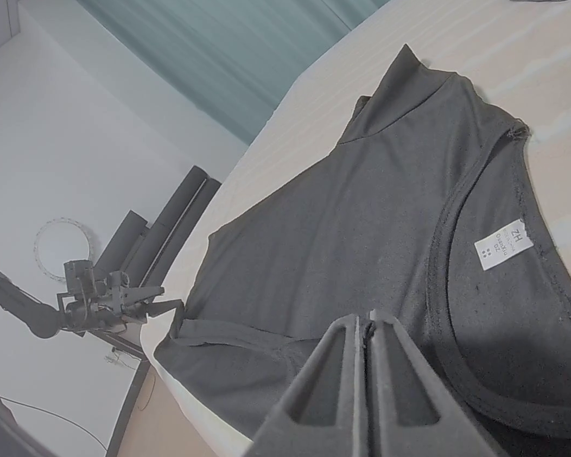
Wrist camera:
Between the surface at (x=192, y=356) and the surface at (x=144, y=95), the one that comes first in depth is the surface at (x=192, y=356).
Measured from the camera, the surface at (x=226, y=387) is 29 cm away.
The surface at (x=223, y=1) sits 154 cm from the camera.
